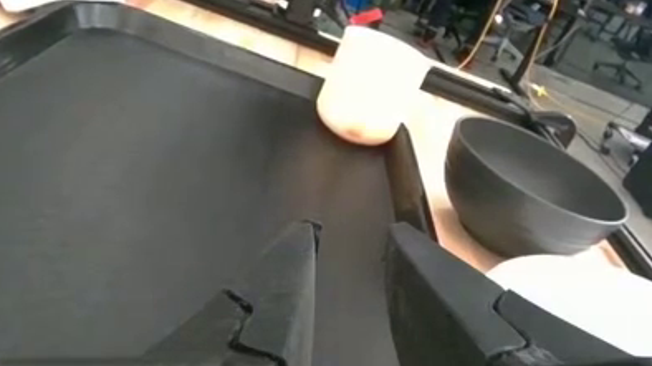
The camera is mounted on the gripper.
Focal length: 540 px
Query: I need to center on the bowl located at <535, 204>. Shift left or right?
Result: right
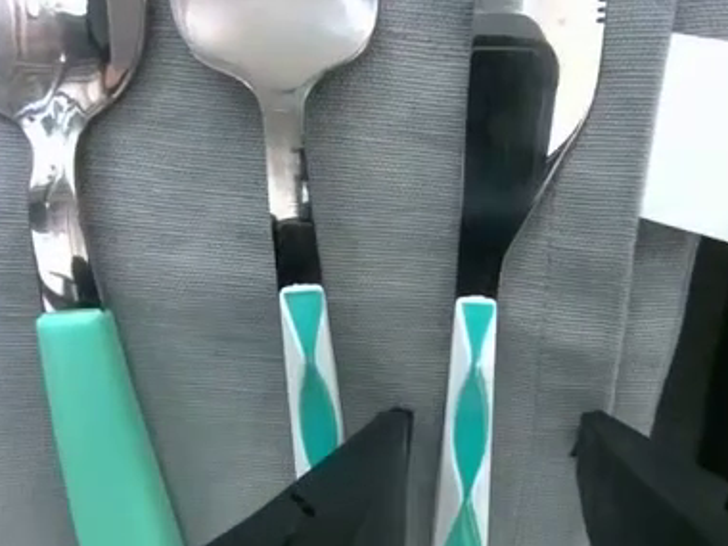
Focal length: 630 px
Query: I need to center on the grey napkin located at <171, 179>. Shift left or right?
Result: left
